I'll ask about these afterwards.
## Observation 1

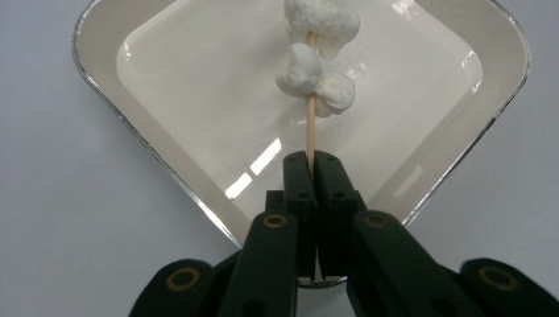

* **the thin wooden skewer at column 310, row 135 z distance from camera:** 0.10 m
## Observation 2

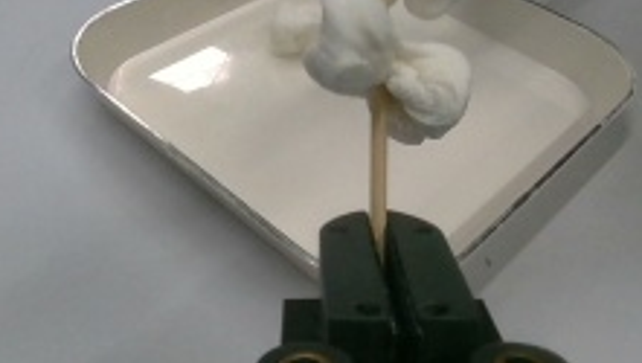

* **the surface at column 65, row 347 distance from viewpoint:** 0.15 m
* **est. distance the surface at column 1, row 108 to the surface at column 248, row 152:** 0.09 m
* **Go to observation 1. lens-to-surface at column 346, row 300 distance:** 0.11 m
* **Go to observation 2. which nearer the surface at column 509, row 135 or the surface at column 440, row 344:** The surface at column 440, row 344
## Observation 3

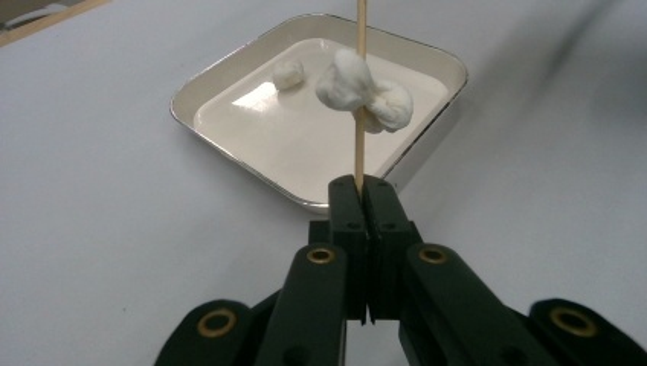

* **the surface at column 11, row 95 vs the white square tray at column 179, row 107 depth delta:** 0.05 m
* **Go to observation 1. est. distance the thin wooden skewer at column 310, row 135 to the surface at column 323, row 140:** 0.03 m
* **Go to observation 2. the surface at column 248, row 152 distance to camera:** 0.20 m
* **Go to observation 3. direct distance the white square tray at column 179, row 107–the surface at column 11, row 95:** 0.16 m
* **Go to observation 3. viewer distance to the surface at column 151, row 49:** 0.29 m
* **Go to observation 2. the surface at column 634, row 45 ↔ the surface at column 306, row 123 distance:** 0.15 m
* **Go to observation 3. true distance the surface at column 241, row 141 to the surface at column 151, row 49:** 0.16 m
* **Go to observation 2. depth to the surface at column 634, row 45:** 0.27 m
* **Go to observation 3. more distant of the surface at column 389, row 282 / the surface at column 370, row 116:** The surface at column 370, row 116
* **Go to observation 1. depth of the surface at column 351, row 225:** 0.07 m
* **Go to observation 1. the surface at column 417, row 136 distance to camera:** 0.13 m
